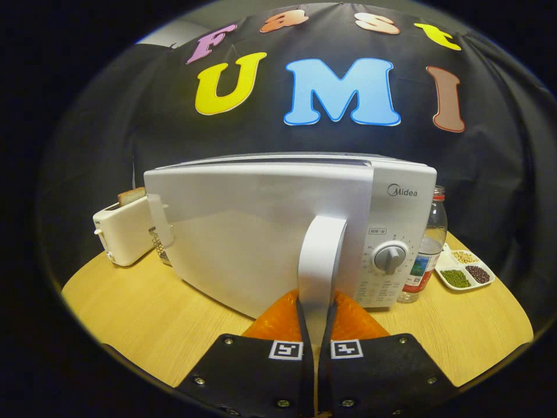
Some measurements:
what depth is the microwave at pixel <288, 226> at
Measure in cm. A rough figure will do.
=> 13 cm
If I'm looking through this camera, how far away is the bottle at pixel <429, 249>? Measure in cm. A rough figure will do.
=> 18 cm
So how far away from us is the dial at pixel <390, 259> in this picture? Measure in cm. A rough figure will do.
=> 16 cm
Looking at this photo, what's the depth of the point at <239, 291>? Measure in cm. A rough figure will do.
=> 19 cm
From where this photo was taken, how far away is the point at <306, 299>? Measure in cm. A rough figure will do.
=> 11 cm
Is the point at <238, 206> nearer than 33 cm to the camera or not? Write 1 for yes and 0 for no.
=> 1
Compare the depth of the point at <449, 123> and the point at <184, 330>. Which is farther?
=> The point at <449, 123>
